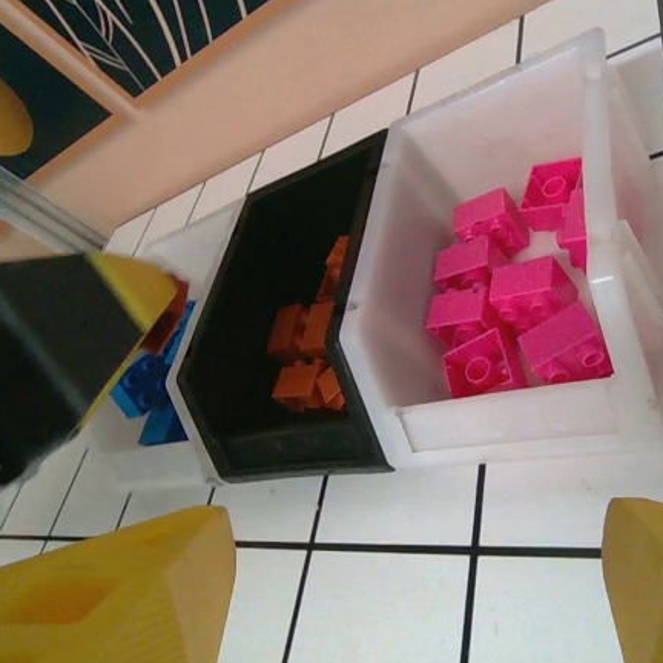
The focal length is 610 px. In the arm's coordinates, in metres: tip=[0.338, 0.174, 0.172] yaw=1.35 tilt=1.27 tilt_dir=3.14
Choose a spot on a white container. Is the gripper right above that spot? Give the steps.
White container: pixel (557, 106)
Spot straight below the gripper: right of the picture
Error right in the picture ~ 0.026 m (measured parallel to the ground, though from here the point appears left of the landing spot)
Error up in the picture ~ 0.236 m
Picture right, in the arm's axes = (cos(yaw), sin(yaw)) = (cos(1.35), sin(1.35)) = (0.219, 0.976)
Picture up, in the arm's axes = (-sin(yaw), cos(yaw)) = (-0.976, 0.219)
Move = error right * picture right + error up * picture up = 0.026 * (0.219, 0.976) + 0.236 * (-0.976, 0.219) = (-0.225, 0.077) m
Target = tip + move = (0.338, 0.174) + (-0.225, 0.077) = (0.113, 0.251) m
Distance to move = sqrt((-0.225)**2 + 0.077**2) = 0.238 m
Lined up (within 0.02 m)? 0.238 >= 0.02, so no
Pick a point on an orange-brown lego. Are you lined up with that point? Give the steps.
Orange-brown lego: pixel (290, 319)
Spot straight below the gripper: right of the picture
Error right in the picture ~ -0.169 m
Error up in the picture ~ 0.213 m
Picture right, in the arm's axes = (cos(yaw), sin(yaw)) = (cos(1.35), sin(1.35)) = (0.219, 0.976)
Picture up, in the arm's axes = (-sin(yaw), cos(yaw)) = (-0.976, 0.219)
Move = error right * picture right + error up * picture up = -0.169 * (0.219, 0.976) + 0.213 * (-0.976, 0.219) = (-0.245, -0.118) m
Target = tip + move = (0.338, 0.174) + (-0.245, -0.118) = (0.093, 0.056) m
Distance to move = sqrt((-0.245)**2 + (-0.118)**2) = 0.272 m
Lined up (within 0.02 m)? 0.272 >= 0.02, so no
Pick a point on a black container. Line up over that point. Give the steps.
Black container: pixel (290, 221)
Spot straight below the gripper: right of the picture
Error right in the picture ~ -0.159 m
Error up in the picture ~ 0.281 m
Picture right, in the arm's axes = (cos(yaw), sin(yaw)) = (cos(1.35), sin(1.35)) = (0.219, 0.976)
Picture up, in the arm's axes = (-sin(yaw), cos(yaw)) = (-0.976, 0.219)
Move = error right * picture right + error up * picture up = -0.159 * (0.219, 0.976) + 0.281 * (-0.976, 0.219) = (-0.309, -0.094) m
Target = tip + move = (0.338, 0.174) + (-0.309, -0.094) = (0.029, 0.080) m
Distance to move = sqrt((-0.309)**2 + (-0.094)**2) = 0.323 m
Lined up before the move (within 0.02 m)? 0.323 >= 0.02, so no
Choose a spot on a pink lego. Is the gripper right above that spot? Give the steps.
Pink lego: pixel (491, 214)
Spot straight below the gripper: right of the picture
Error right in the picture ~ -0.027 m
Error up in the picture ~ 0.214 m
Picture right, in the arm's axes = (cos(yaw), sin(yaw)) = (cos(1.35), sin(1.35)) = (0.219, 0.976)
Picture up, in the arm's axes = (-sin(yaw), cos(yaw)) = (-0.976, 0.219)
Move = error right * picture right + error up * picture up = -0.027 * (0.219, 0.976) + 0.214 * (-0.976, 0.219) = (-0.215, 0.021) m
Target = tip + move = (0.338, 0.174) + (-0.215, 0.021) = (0.123, 0.195) m
Distance to move = sqrt((-0.215)**2 + 0.021**2) = 0.216 m
Lined up (within 0.02 m)? 0.216 >= 0.02, so no
